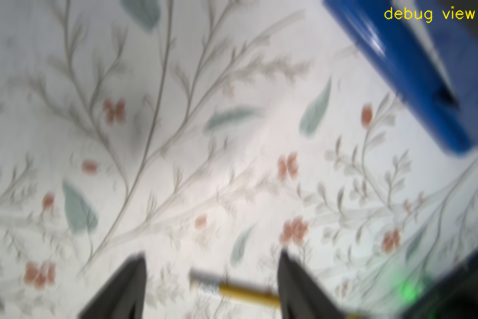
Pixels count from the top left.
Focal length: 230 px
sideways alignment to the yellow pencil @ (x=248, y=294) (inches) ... right: 0.9
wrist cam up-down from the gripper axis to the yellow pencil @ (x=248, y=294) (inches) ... down: 3.1
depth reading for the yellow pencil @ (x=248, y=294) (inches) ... 6.5
